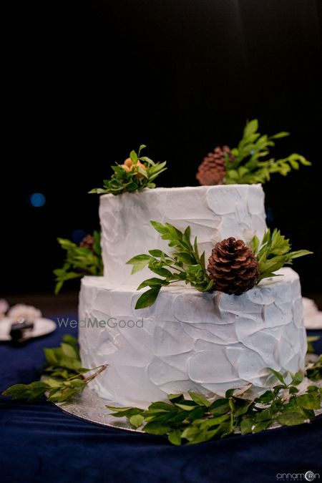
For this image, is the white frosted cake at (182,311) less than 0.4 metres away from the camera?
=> No.
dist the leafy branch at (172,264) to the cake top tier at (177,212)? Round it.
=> Approx. 0.06 metres.
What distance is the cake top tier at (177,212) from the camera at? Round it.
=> Approx. 0.87 metres.
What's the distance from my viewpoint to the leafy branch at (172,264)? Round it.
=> Approx. 0.86 metres.
